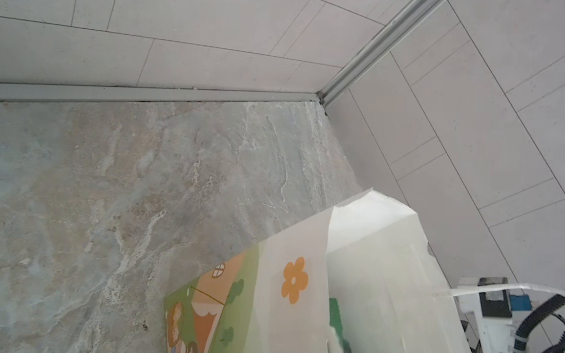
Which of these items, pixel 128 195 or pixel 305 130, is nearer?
pixel 128 195

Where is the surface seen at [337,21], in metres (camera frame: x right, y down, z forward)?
(0.094, -0.246, 0.561)

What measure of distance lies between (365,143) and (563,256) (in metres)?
0.401

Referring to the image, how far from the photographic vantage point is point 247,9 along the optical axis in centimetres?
44.9

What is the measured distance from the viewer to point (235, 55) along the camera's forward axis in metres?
0.521

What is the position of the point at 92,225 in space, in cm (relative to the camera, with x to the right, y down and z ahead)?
(-20.4, 5.0, 35.6)

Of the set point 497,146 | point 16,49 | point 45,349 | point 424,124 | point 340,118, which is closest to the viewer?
point 45,349

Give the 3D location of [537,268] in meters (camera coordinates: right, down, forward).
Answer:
(0.450, 0.152, 0.560)

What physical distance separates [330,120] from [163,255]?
522 millimetres

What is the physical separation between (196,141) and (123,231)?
16.3cm

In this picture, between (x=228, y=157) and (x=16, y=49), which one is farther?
(x=228, y=157)

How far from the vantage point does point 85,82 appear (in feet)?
1.395

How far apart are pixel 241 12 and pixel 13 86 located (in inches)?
10.93

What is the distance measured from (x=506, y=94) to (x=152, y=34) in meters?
0.561

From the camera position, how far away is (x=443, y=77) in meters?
0.614

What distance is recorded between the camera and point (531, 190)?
0.550 m

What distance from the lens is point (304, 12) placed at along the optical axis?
50.5cm

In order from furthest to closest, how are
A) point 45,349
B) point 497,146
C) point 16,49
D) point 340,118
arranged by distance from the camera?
1. point 340,118
2. point 497,146
3. point 16,49
4. point 45,349

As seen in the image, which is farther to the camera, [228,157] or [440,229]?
[440,229]

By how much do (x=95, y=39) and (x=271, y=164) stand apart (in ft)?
0.966

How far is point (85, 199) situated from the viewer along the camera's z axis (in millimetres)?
363

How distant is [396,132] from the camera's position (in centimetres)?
69.0

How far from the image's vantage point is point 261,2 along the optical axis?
0.448 m
